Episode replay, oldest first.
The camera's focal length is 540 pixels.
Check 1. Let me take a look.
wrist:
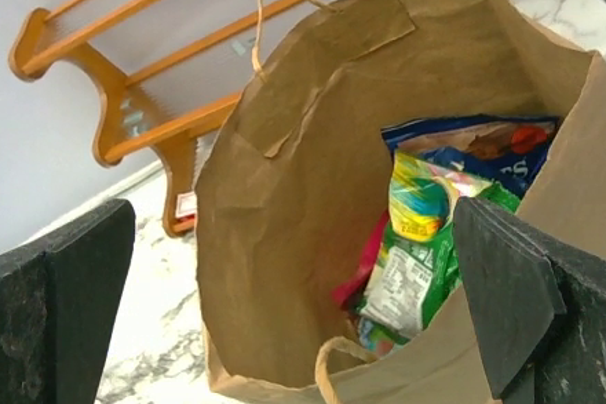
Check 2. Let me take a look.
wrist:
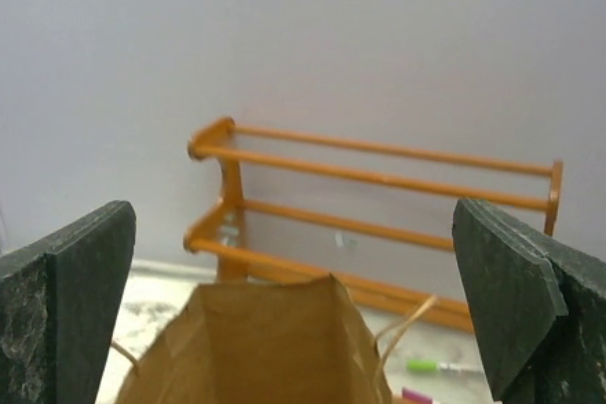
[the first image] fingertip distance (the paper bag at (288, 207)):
0.255 metres
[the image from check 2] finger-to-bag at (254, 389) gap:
0.427 metres
